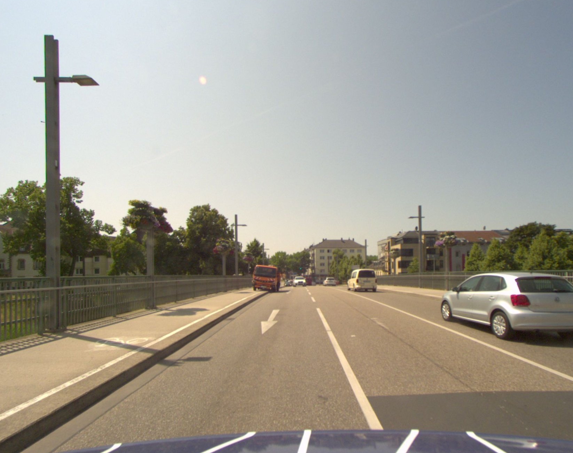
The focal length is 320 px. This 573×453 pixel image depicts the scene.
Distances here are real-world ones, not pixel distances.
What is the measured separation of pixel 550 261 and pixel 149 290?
182 ft

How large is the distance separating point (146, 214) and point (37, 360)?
7.26 m

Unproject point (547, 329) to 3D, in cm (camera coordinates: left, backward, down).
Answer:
(-461, -508, 179)

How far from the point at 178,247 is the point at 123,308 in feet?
169

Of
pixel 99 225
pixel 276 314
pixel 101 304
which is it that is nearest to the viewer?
pixel 101 304

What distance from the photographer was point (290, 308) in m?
13.7

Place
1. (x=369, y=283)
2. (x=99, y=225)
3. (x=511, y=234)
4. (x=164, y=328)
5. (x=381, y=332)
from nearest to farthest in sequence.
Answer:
(x=381, y=332)
(x=164, y=328)
(x=369, y=283)
(x=99, y=225)
(x=511, y=234)

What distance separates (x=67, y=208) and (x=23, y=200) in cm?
586

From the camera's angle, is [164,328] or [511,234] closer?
[164,328]

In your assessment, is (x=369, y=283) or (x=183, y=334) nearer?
(x=183, y=334)

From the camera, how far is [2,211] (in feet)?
155

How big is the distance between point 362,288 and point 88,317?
17966 mm

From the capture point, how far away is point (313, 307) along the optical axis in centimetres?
1392

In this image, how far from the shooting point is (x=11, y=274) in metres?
67.0

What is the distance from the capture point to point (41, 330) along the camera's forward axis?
7.32 meters

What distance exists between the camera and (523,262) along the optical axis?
5250cm

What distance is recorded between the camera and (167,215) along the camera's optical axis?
13.9 meters

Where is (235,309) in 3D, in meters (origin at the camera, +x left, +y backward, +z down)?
(2.09, -12.99, 3.48)

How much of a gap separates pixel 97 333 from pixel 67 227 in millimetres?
51029

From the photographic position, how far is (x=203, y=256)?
58.7m

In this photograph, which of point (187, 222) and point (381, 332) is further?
point (187, 222)

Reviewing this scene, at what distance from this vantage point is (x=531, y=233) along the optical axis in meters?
61.0

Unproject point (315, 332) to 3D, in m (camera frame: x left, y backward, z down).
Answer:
(-0.78, -8.14, 2.84)
